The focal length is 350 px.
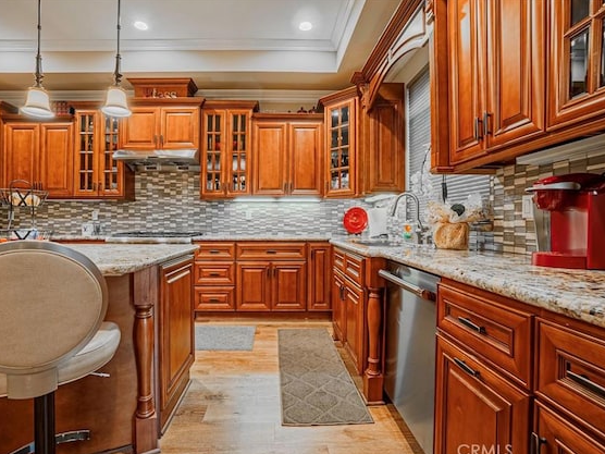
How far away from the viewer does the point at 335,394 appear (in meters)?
2.13

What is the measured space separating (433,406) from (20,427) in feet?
5.45

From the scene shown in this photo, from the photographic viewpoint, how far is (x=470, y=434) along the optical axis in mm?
1085

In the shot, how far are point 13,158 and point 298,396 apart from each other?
14.3 feet

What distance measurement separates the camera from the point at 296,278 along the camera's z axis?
3824mm

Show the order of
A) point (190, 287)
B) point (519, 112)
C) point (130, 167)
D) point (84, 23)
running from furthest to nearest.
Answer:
point (130, 167) → point (84, 23) → point (190, 287) → point (519, 112)

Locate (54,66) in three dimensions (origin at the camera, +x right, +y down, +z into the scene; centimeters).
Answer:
(-280, -181, 380)

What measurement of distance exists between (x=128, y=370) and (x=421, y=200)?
2.54 metres

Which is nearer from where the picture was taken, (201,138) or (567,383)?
(567,383)

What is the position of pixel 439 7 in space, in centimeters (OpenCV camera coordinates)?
(73, -117, 190)

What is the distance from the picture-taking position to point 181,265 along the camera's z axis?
6.60ft

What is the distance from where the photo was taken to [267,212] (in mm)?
4420

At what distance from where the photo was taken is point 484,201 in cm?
210

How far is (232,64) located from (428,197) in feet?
8.47

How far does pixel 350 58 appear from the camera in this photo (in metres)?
3.61

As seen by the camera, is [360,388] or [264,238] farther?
[264,238]

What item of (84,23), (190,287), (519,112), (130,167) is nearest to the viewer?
(519,112)

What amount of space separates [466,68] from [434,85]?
23cm

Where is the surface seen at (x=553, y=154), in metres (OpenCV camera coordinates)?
(1.04, -0.30, 1.50)

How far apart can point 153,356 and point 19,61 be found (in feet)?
13.6

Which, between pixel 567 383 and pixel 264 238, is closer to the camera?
pixel 567 383

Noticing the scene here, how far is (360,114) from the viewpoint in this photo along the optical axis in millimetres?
3773

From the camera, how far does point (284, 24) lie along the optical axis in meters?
3.53
